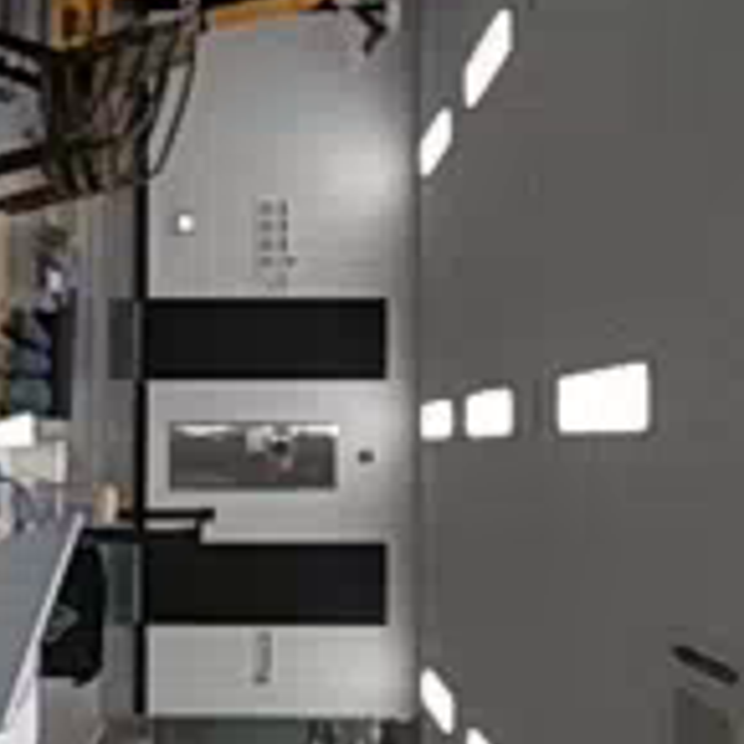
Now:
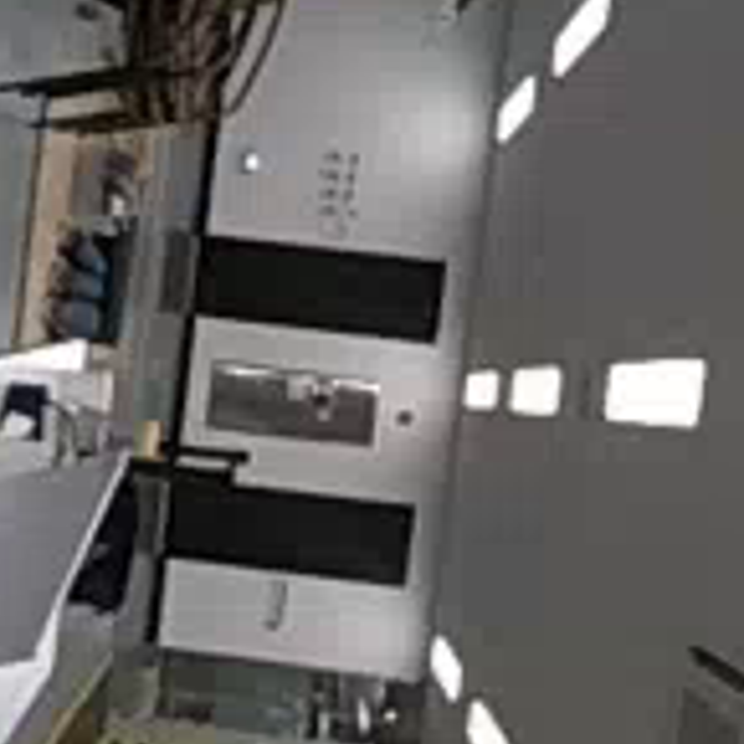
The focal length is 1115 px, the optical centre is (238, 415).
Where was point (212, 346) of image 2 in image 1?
[166, 408]
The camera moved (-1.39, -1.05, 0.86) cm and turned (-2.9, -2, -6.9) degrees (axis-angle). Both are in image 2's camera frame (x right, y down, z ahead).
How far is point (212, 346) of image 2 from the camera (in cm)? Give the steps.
Match in image 1: (166, 408)
Lens distortion: small
Without the rotation = (166, 408) rotated by (2.9, 2, 6.9) degrees = (210, 345)
Shift in x = 210 - 212 = -2 px, too small to triangulate
Depth: about 787.4 cm
